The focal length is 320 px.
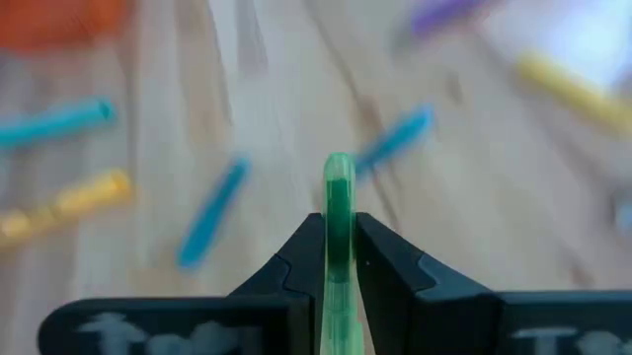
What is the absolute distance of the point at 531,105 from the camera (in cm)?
22.5

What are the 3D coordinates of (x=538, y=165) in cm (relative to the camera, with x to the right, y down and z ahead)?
(14.4, -0.6, 20.5)

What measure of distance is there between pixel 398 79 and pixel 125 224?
23.7 centimetres

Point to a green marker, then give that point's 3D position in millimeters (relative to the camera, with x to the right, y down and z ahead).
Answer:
[337,206], at (7, 10, 100)

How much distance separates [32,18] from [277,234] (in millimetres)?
363

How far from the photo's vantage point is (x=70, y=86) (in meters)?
0.328

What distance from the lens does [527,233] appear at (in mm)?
187

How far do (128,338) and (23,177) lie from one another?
33.9 centimetres

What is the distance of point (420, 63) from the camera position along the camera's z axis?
26.0cm

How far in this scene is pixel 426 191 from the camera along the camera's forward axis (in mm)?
210

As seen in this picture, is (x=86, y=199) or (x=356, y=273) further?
(x=86, y=199)

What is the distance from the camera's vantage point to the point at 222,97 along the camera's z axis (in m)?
0.282

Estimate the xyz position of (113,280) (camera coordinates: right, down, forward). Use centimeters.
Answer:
(-13.8, 7.3, 22.0)

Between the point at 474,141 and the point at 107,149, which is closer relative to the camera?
the point at 474,141

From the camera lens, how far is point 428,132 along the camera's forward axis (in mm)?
230

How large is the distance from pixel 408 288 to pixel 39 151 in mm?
356

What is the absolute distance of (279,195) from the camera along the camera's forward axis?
228 mm
